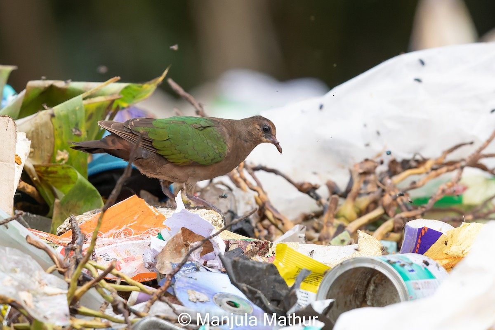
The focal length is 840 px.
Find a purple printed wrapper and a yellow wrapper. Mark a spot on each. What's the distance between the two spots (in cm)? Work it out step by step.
Purple printed wrapper: pixel (422, 235), depth ~ 93.7 cm
Yellow wrapper: pixel (453, 245), depth ~ 88.9 cm
Offset across the image ~ 2.5 cm
Depth offset = 93.7 - 88.9 = 4.8 cm
Distance = sqrt(offset across the image**2 + depth offset**2) = sqrt(2.5**2 + 4.8**2) = 5.4 cm
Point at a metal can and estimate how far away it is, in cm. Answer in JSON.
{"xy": [379, 281], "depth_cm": 83.0}
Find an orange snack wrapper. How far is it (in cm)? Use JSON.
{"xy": [118, 236], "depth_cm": 98.2}
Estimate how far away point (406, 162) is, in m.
1.38
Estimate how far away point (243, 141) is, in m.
1.29
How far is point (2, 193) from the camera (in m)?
0.95
